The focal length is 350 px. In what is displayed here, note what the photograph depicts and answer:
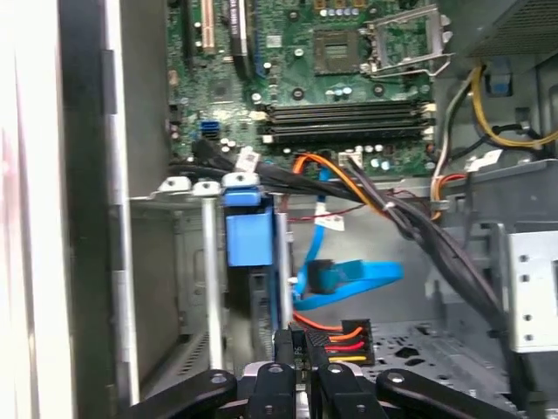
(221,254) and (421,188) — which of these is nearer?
(221,254)

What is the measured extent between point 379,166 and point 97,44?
24.3 centimetres

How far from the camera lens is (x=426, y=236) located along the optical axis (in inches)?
9.59

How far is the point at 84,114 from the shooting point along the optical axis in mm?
164

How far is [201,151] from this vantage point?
0.28m

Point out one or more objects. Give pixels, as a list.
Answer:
- blue flat wire (349, 279)

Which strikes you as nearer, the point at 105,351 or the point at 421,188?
the point at 105,351

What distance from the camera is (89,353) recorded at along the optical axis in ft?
0.53

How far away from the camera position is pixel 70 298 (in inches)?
6.39

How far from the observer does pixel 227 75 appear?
1.059 ft

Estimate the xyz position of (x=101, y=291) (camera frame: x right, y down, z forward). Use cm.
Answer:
(-8.3, 3.7, 16.2)

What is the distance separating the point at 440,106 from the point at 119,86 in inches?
11.33

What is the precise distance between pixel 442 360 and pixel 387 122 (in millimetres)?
202

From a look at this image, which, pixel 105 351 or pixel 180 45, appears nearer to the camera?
pixel 105 351

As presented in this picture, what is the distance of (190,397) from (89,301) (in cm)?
9.3

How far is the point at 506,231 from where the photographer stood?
22.8 centimetres

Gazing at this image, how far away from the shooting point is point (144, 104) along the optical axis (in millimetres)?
258

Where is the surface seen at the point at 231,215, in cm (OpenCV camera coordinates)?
(-2.4, 0.1, 18.0)
